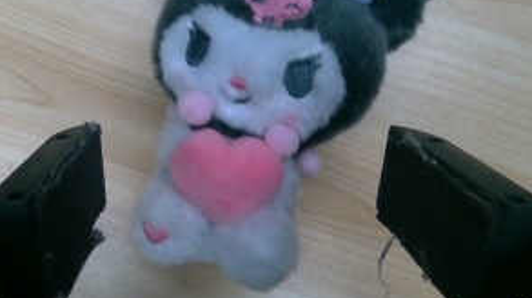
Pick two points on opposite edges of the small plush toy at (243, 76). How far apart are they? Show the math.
Actual span ~ 6.4 cm
Endpoints: (156, 30), (345, 130)
Span in pixels = sqrt((345 - 156)**2 + (130 - 30)**2) = 214 px
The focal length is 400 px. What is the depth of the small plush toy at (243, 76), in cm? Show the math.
Distance from the camera = focal length * actual span / span in pixels = 400 * 6.4 / 214 = 12.0 cm
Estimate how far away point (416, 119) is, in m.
0.16
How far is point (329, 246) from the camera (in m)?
0.16
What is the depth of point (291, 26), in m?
0.11
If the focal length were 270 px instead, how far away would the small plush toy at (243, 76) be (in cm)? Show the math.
Distance from the camera = focal length * actual span / span in pixels = 270 * 6.4 / 214 = 8.1 cm
